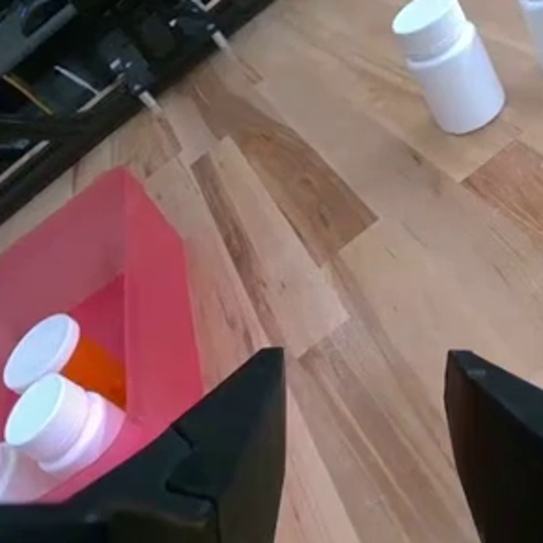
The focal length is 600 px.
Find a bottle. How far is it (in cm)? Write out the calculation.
Location: (441, 43)
Edges: (415, 79), (482, 45)
Apparent size = sqrt((482 - 415)^2 + (79 - 45)^2) = 75 px
Real size: about 3.9 cm
Distance = focal length * real size / apparent size = 600 * 3.9 / 75 = 31.2 cm
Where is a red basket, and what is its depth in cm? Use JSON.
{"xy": [92, 267], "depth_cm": 45.9}
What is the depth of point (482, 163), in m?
0.327
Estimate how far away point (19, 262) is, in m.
0.441
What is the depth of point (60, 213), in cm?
42.9
